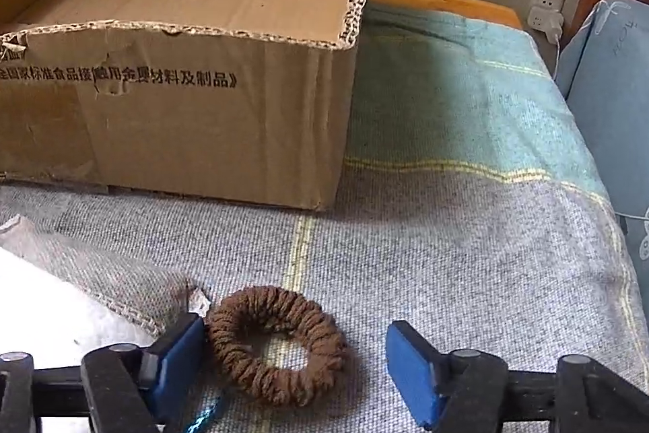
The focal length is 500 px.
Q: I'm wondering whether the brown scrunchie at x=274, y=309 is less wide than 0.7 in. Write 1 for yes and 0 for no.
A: 0
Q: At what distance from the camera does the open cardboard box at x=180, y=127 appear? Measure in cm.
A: The depth is 17.6 cm.
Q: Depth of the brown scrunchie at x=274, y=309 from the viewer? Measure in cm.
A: Around 15.2 cm.
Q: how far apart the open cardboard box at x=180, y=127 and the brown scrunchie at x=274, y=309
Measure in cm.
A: Close to 7.4 cm.
